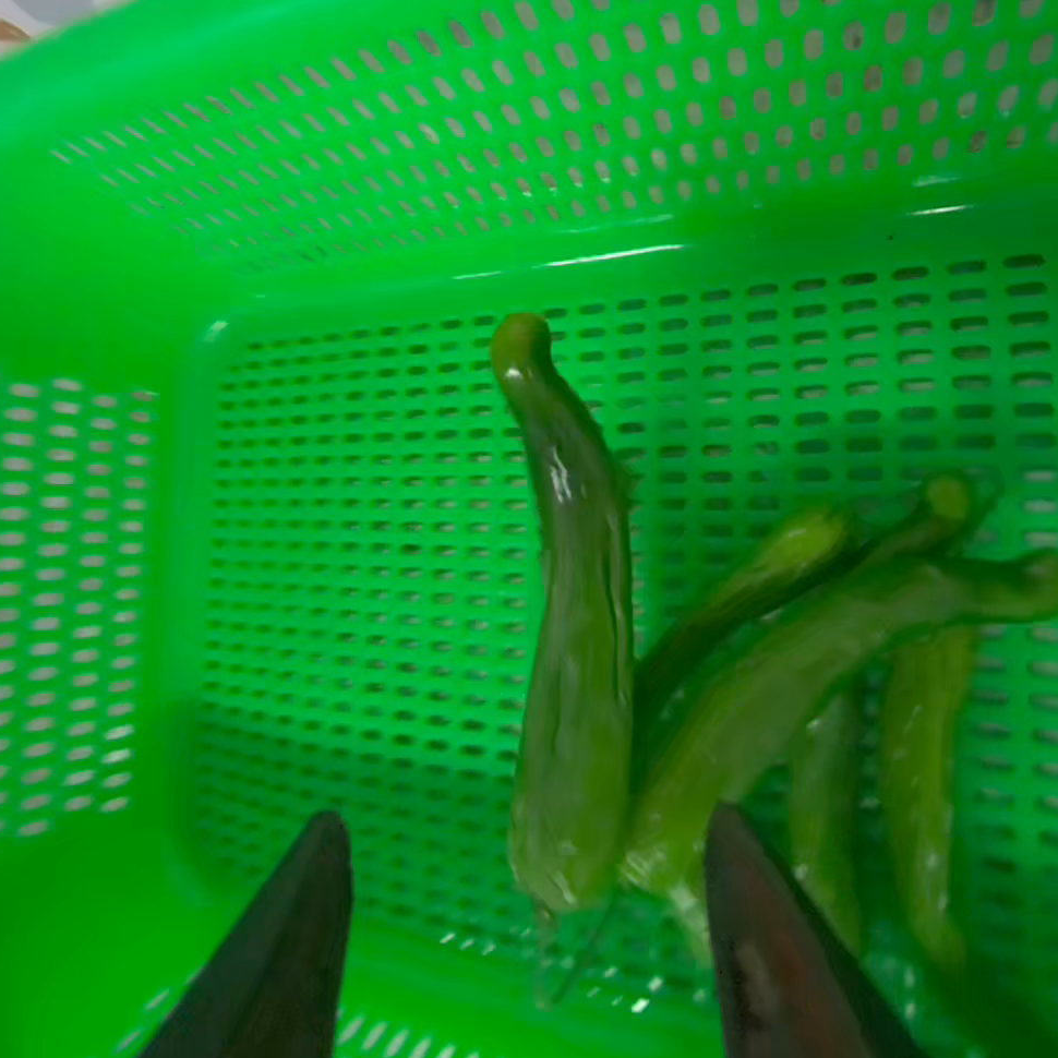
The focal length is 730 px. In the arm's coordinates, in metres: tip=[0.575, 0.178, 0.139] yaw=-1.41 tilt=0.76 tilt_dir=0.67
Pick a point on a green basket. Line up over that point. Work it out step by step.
Green basket: at (1006, 129)
Going straight down, the gripper lands at: (662, 750)
Gap right in the image ≈ 0.073 m
Gap up in the image ≈ 0.122 m
Image right, in the arm's axes = (cos(yaw), sin(yaw)) = (cos(-1.41), sin(-1.41)) = (0.160, -0.987)
Image up, in the arm's axes = (-sin(yaw), cos(yaw)) = (0.987, 0.160)
Move = gap right × image right + gap up × image up = 0.073 × (0.160, -0.987) + 0.122 × (0.987, 0.160) = (0.132, -0.053) m
New position = tip + move = (0.575, 0.178) + (0.132, -0.053) = (0.707, 0.125) m
Length of the move = √(0.132² + (-0.053)²) = 0.142 m
Lined up before moving (within 0.02 m)? 0.142 ≥ 0.02, so no
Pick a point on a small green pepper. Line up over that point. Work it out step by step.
Small green pepper: at (933, 665)
Going straight down, the gripper lands at: (662, 750)
Gap right in the image ≈ 0.052 m
Gap up in the image ≈ 0.017 m
Image right, in the arm's axes = (cos(yaw), sin(yaw)) = (cos(-1.41), sin(-1.41)) = (0.160, -0.987)
Image up, in the arm's axes = (-sin(yaw), cos(yaw)) = (0.987, 0.160)
Move = gap right × image right + gap up × image up = 0.052 × (0.160, -0.987) + 0.017 × (0.987, 0.160) = (0.025, -0.049) m
New position = tip + move = (0.575, 0.178) + (0.025, -0.049) = (0.600, 0.129) m
Length of the move = √(0.025² + (-0.049)²) = 0.055 m
Lined up before moving (within 0.02 m)? 0.055 ≥ 0.02, so no
